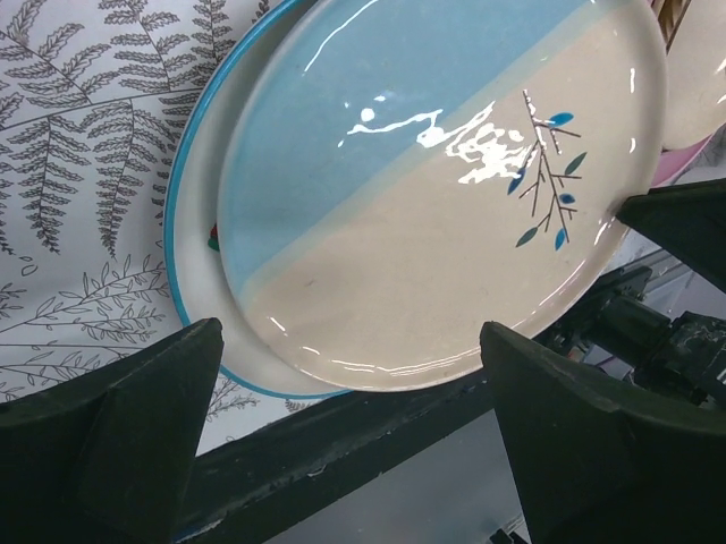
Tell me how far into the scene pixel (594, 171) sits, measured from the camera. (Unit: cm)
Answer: 22.2
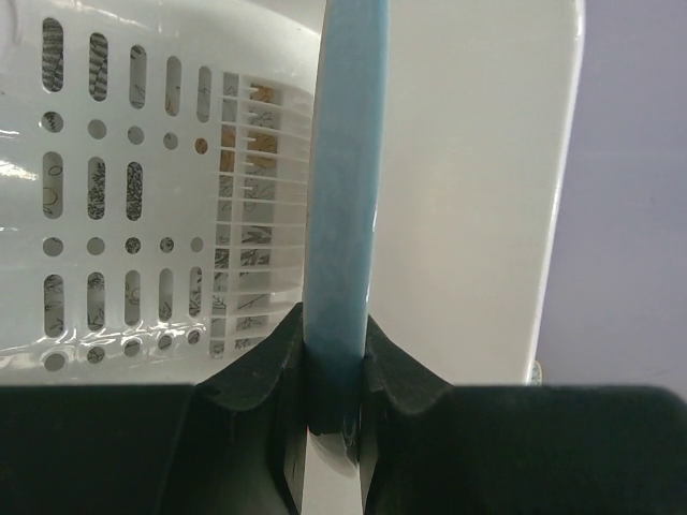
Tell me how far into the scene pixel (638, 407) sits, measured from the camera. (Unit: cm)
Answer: 3.3
